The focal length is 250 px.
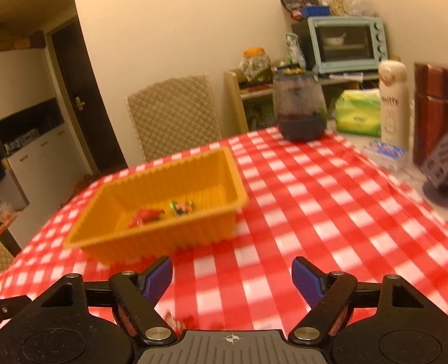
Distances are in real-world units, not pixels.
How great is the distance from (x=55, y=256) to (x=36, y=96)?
280.2 centimetres

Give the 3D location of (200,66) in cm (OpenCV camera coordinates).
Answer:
(-13.5, -66.2, 134.2)

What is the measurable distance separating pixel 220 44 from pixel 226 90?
10.94 inches

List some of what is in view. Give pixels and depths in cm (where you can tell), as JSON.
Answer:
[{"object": "dark glass jar", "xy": [301, 108]}, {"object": "white bottle", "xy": [394, 104], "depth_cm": 40.3}, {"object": "green tissue pack", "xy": [358, 111], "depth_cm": 54.6}, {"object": "dark red metal flask", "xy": [441, 115], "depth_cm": 29.4}]

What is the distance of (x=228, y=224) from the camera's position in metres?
0.329

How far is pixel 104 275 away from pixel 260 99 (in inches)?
51.40

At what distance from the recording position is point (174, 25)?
1231mm

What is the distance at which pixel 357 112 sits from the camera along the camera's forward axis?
548 mm

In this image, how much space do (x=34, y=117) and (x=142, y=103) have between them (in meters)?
2.171

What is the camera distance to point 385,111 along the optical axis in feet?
1.404

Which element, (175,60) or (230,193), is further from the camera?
(175,60)

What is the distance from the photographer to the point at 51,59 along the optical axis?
7.851ft

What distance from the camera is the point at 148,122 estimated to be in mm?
1223

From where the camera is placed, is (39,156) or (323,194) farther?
(39,156)

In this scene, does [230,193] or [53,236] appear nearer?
[230,193]

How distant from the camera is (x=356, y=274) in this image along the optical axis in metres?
0.237

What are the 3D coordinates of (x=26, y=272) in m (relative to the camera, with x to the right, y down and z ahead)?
(-0.412, 0.177, 0.380)

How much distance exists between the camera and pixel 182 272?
312 millimetres
